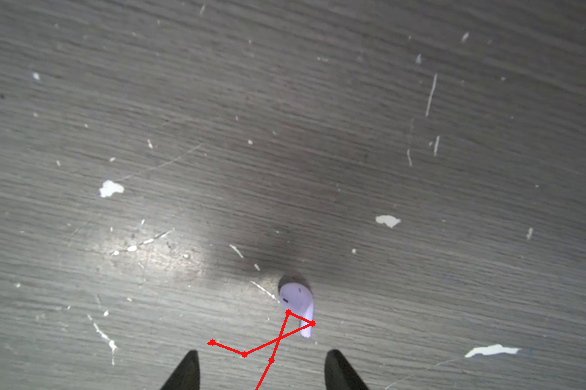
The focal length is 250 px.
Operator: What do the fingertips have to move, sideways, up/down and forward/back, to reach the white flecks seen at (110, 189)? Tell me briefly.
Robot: 7.0 centimeters to the left, 4.8 centimeters up and 4.9 centimeters forward in the gripper frame.
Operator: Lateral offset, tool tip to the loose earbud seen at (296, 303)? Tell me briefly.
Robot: Probably 1.7 centimeters to the right.
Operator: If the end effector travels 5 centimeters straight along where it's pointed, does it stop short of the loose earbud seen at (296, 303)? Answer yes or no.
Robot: no
